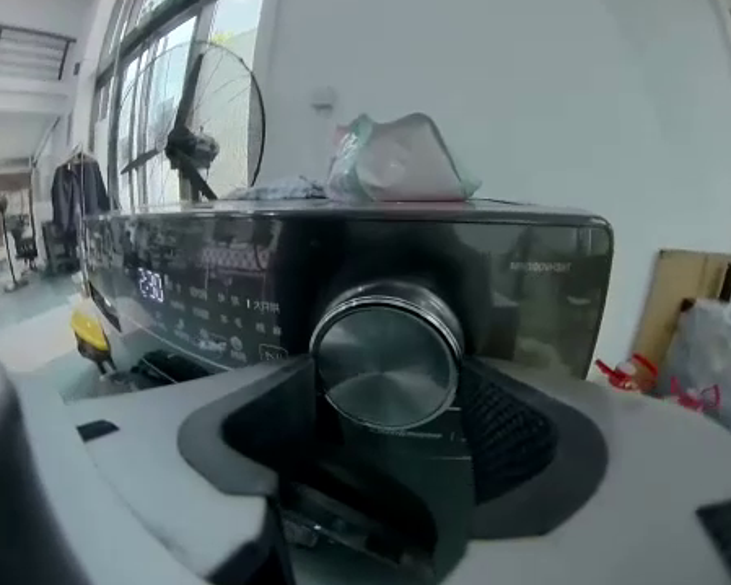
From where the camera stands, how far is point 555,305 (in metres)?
0.09

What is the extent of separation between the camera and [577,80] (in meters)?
0.51

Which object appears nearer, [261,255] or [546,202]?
[261,255]

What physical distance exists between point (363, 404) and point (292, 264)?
0.07m

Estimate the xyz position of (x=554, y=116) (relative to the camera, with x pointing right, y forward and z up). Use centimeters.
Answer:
(70.9, 61.3, 63.0)

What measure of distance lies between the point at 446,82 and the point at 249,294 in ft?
3.39

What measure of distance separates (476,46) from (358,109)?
0.54 m

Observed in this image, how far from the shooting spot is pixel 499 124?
69.7 centimetres

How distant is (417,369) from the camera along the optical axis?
0.09 metres

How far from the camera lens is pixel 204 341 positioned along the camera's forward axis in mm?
125

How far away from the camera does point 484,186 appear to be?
0.81 metres

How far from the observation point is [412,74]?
704 millimetres

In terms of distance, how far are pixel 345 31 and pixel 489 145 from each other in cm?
79.3

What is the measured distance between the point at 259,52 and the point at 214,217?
4.490ft

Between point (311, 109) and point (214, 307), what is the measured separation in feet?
3.62

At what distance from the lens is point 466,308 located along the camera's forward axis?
0.09m

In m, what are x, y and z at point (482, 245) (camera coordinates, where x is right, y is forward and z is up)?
(0.044, 0.085, 0.017)

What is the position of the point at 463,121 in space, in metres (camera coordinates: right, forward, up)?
(0.364, 0.732, 0.630)

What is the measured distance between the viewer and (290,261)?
102mm

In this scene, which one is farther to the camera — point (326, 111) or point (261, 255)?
point (326, 111)

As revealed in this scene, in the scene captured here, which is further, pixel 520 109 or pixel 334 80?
pixel 334 80
